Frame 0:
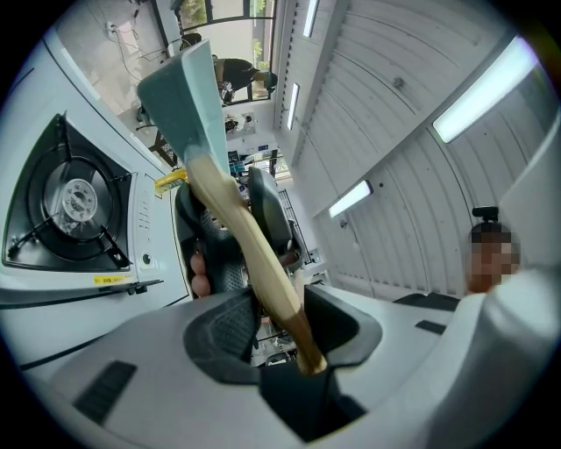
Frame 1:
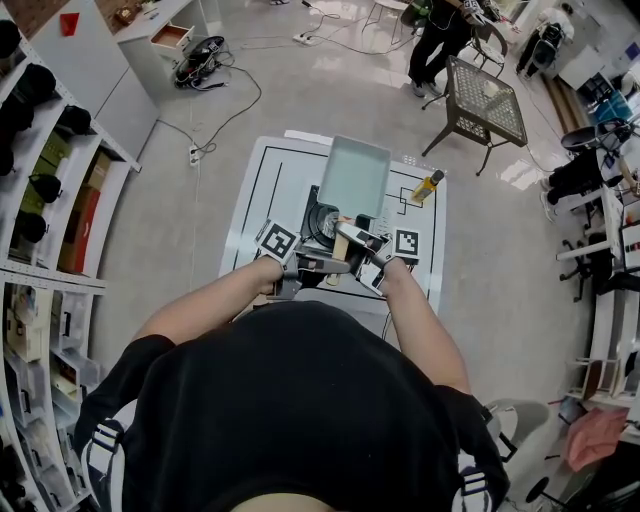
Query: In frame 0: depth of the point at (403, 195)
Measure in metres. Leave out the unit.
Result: 1.32
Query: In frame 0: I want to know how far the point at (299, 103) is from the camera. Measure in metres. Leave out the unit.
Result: 2.52
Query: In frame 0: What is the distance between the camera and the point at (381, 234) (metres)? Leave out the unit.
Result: 1.86
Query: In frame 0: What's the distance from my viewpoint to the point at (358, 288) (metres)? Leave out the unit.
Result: 2.68
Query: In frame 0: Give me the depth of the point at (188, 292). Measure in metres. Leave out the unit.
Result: 0.41
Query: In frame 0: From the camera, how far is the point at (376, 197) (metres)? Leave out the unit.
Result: 1.77
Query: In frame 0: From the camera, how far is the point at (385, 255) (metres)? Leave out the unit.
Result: 1.86
